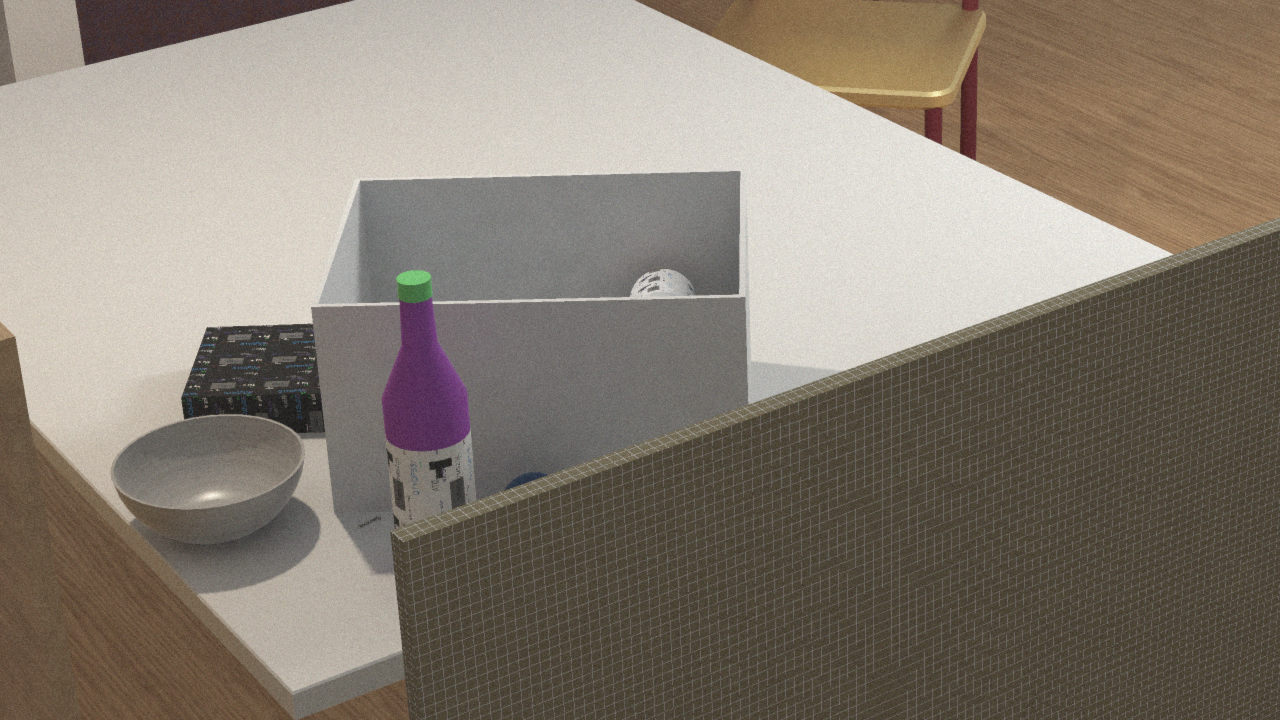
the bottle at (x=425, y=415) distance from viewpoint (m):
2.26
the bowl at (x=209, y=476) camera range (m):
2.52
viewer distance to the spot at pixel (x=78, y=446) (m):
2.63
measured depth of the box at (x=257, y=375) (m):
2.65
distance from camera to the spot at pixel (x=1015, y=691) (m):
2.32
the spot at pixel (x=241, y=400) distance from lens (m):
2.61
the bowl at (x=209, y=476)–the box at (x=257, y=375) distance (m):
0.16
